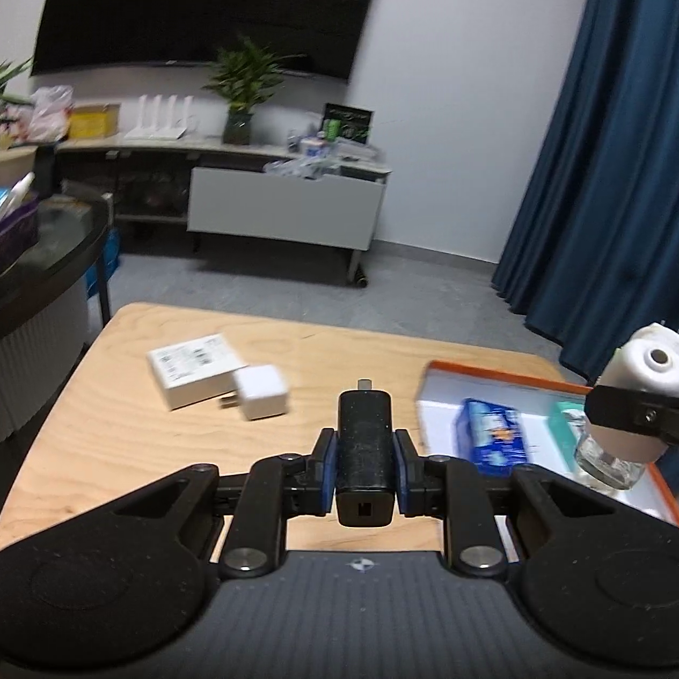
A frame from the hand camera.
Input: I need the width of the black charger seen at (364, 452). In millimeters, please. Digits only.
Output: 18
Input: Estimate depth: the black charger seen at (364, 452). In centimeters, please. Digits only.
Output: 12.6
